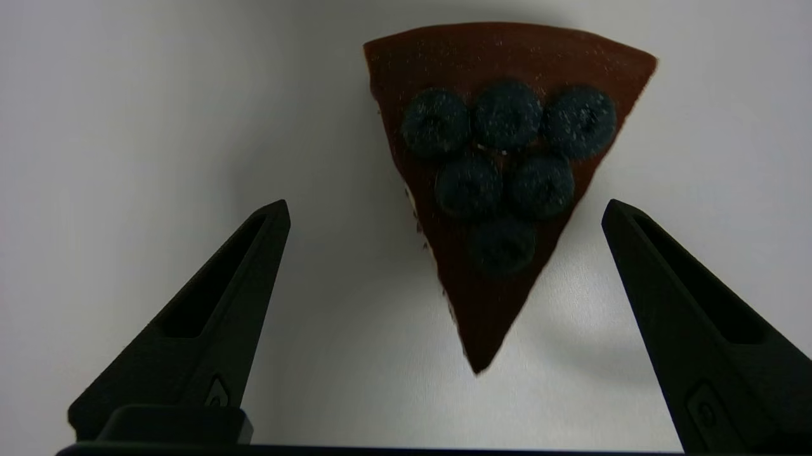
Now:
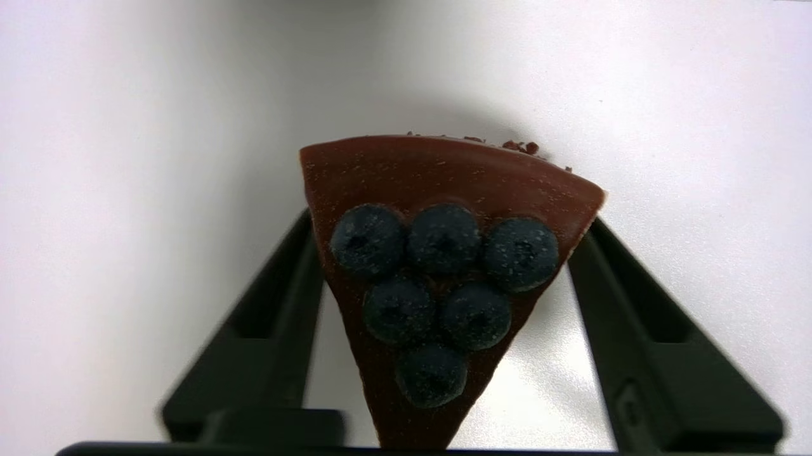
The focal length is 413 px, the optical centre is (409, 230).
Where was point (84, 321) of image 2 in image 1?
[145, 223]
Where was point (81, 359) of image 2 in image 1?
[143, 259]
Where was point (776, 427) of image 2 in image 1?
on the gripper
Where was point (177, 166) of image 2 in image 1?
[232, 73]
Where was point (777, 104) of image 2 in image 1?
out of view
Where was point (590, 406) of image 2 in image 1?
[620, 311]
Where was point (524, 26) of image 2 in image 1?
out of view
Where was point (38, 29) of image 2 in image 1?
out of view
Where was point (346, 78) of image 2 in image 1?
out of view
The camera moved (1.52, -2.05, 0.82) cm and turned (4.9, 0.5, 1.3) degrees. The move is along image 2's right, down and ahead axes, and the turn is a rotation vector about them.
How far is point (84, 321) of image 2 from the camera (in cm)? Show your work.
Match in image 1: (145, 223)
Lens distortion: small
Without the rotation = (145, 223) rotated by (-4.9, -0.5, -1.3) degrees = (139, 265)
Shift in y = 265 - 321 = -56 px
Pixels from centre = 265 - 230 = 35 px
Depth = (focal length · move down - pixels from centre · move ahead) / shift = (413 · (-2.05) - 35 · 0.82) / (-56) = (-846.65 - 28.7) / (-56) = -875.35 / (-56) = 15.6 cm
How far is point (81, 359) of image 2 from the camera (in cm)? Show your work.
Match in image 1: (143, 259)
Lens distortion: small
Without the rotation = (143, 259) rotated by (-4.9, -0.5, -1.3) degrees = (136, 301)
Shift in y = 301 - 359 = -58 px
Pixels from centre = 301 - 230 = 71 px
Depth = (focal length · move down - pixels from centre · move ahead) / shift = (413 · (-2.05) - 71 · 0.82) / (-58) = (-846.65 - 58.22) / (-58) = -904.87 / (-58) = 15.6 cm
